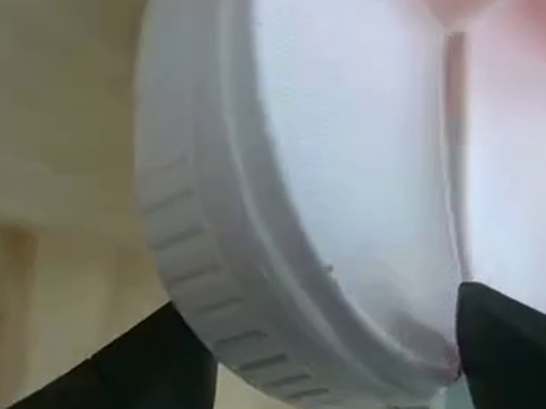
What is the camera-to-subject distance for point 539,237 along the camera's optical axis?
202mm

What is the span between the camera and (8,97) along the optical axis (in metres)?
0.162

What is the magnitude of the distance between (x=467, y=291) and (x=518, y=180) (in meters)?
0.116

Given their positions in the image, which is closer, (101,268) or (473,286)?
(473,286)

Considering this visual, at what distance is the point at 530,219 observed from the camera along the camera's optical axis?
0.202 meters

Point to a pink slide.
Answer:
[336, 156]

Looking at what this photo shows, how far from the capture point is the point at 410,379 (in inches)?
3.72

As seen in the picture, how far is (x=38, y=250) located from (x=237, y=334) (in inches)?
9.24

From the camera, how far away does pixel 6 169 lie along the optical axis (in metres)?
0.159

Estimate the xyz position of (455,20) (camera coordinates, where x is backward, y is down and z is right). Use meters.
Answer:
(-0.184, -0.058, 0.058)

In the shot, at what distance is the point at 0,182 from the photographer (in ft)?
0.518

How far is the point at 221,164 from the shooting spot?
0.258ft

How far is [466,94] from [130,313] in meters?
0.203

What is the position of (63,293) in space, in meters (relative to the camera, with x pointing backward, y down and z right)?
(-0.296, 0.044, -0.104)

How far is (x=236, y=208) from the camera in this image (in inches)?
3.09

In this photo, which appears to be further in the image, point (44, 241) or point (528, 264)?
point (44, 241)

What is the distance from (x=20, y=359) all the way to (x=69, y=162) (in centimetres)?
15.7

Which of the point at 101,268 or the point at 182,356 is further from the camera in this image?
the point at 101,268
